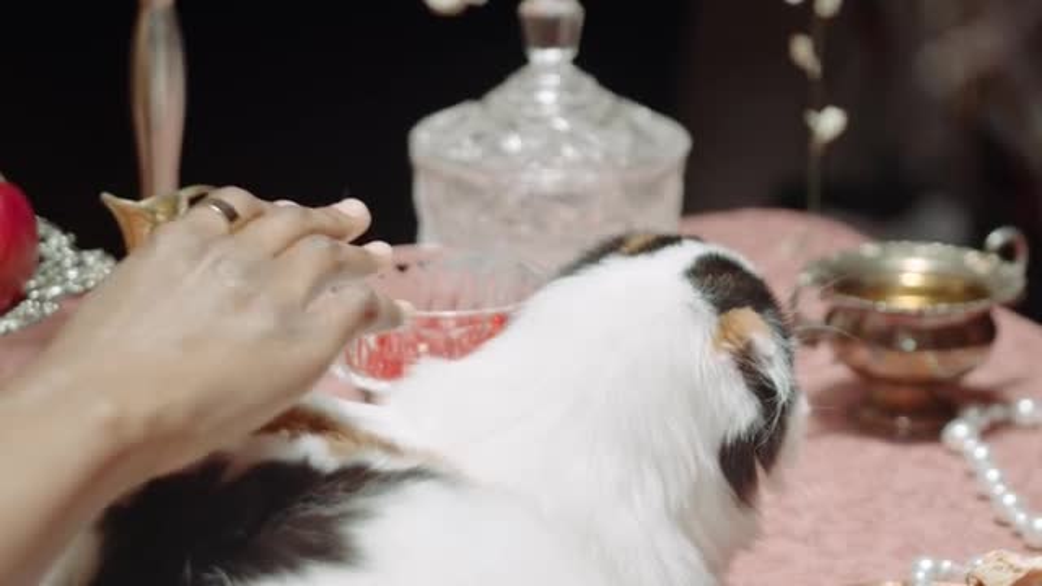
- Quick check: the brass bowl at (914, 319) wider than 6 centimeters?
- Yes.
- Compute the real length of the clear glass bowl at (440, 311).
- About 11 centimeters, I think.
